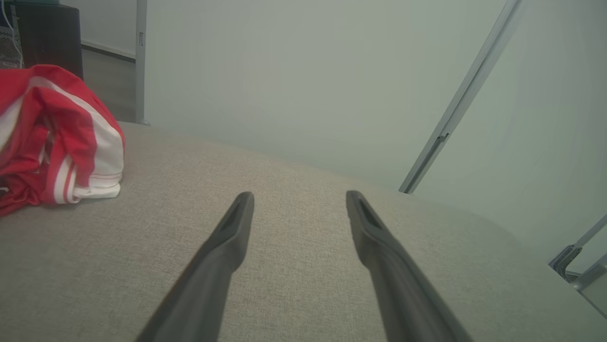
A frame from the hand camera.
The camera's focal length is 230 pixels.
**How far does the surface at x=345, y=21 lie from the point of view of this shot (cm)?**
Around 63.4 cm.

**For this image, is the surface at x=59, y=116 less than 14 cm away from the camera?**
nope

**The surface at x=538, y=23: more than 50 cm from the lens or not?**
yep

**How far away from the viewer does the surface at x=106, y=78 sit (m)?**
About 1.782 m.

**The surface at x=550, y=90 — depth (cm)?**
Estimated at 71.1 cm.

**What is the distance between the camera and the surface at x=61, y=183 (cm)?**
Somewhere near 22.8 cm.

